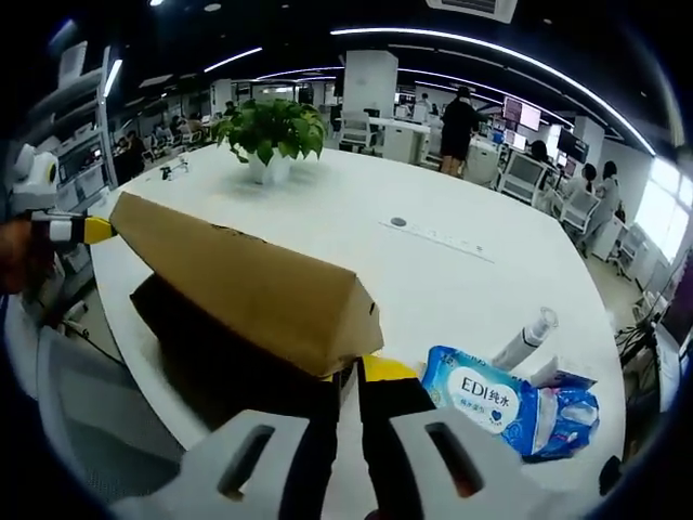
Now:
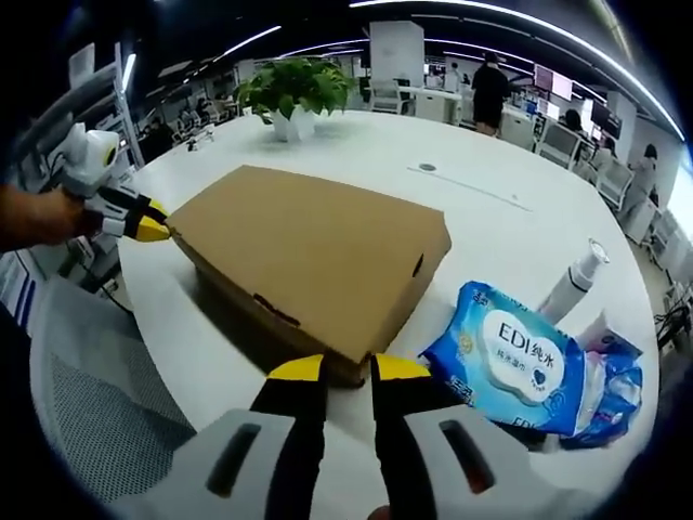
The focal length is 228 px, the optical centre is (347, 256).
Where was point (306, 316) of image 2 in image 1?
hidden
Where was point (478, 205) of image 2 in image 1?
[444, 261]
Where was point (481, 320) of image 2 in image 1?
[447, 376]
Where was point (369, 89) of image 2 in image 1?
[340, 120]
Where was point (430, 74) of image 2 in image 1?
[400, 104]
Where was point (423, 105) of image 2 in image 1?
[392, 138]
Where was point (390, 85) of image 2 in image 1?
[361, 117]
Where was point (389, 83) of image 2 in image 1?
[360, 115]
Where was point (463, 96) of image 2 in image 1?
[432, 129]
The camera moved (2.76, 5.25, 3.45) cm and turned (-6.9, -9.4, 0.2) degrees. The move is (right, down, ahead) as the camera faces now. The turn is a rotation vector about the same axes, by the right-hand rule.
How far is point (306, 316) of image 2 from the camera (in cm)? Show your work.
Match in image 1: hidden, so can't triangulate
Depth by eye ≈ 12.7 cm
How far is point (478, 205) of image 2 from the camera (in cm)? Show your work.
Match in image 1: (444, 261)
Lens distortion: too large to triangulate
Depth by eye ≈ 35.9 cm
